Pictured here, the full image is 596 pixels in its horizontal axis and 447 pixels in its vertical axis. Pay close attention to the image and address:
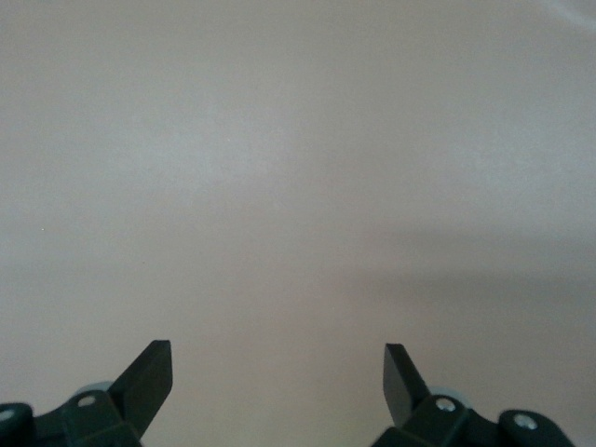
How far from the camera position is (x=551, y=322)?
0.62 metres

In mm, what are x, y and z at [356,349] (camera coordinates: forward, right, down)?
(650, 100, 220)

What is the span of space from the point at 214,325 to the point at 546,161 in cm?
64.2

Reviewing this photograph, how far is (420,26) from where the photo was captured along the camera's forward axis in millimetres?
591

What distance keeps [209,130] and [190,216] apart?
154mm

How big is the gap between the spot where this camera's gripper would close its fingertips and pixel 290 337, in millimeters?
510

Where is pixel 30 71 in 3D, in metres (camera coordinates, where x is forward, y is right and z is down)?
(0.634, -0.479, -0.277)

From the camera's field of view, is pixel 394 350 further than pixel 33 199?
No

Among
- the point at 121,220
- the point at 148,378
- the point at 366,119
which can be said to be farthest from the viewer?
the point at 121,220

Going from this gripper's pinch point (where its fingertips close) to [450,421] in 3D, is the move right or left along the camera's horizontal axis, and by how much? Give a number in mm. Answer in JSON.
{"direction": "right", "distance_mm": 51}

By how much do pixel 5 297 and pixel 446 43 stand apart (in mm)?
916

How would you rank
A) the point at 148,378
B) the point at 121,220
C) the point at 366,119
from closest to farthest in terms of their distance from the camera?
the point at 148,378 < the point at 366,119 < the point at 121,220

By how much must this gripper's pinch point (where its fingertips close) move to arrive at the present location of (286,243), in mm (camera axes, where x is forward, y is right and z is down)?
(474, -15, -34)

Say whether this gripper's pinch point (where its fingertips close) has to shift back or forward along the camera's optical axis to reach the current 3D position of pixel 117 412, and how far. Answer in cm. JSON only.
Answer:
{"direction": "back", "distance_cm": 5.9}

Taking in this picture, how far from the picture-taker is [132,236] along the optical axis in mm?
653

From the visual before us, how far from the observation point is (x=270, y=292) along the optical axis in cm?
64.9

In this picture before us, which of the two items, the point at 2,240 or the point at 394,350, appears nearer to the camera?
the point at 394,350

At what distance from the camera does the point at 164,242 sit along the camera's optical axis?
2.136 ft

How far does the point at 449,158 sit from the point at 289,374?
0.48m

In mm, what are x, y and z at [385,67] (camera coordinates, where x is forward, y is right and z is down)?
(601, 141, -268)

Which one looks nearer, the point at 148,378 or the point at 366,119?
the point at 148,378

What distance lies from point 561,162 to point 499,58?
0.663 ft

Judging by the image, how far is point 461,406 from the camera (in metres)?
0.10

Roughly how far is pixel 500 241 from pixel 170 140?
23.60 inches

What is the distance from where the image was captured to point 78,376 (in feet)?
2.25

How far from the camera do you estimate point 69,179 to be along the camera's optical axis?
2.131 feet

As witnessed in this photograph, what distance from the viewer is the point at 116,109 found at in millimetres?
633
